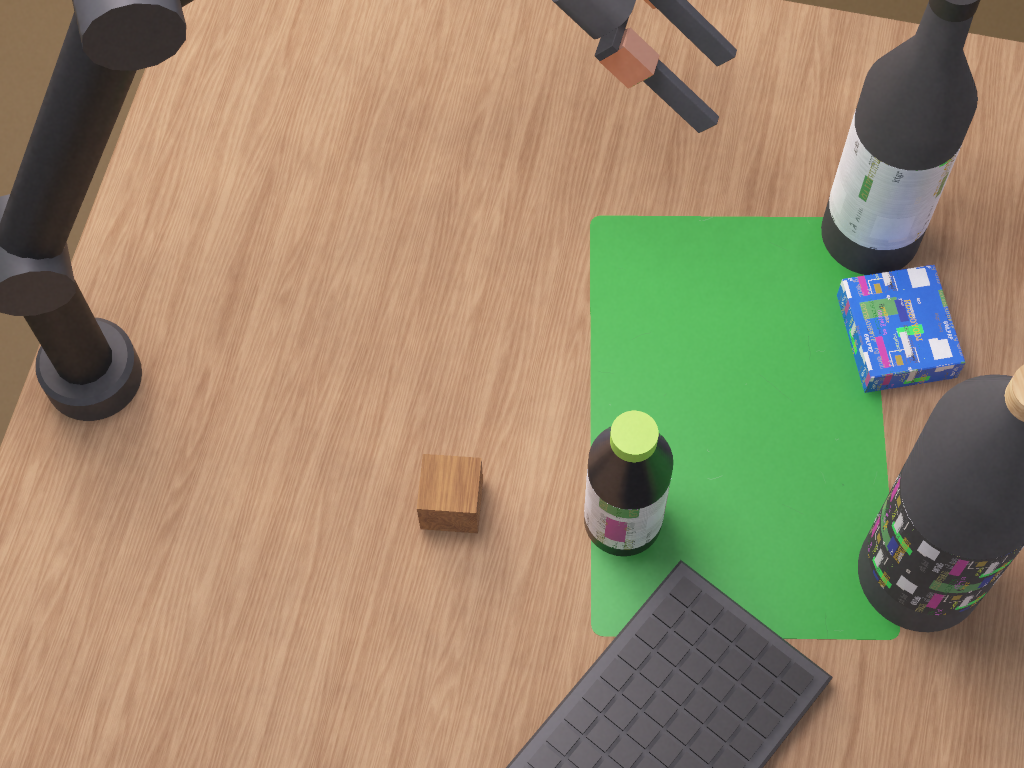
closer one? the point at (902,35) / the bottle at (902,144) the bottle at (902,144)
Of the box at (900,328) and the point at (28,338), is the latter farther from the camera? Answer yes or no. yes
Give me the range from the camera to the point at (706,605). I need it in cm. 116.3cm
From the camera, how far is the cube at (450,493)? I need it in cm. 117.4cm
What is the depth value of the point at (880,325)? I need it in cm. 123.9cm
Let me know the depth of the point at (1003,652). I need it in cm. 116.4cm
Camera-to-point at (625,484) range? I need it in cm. 108.8cm
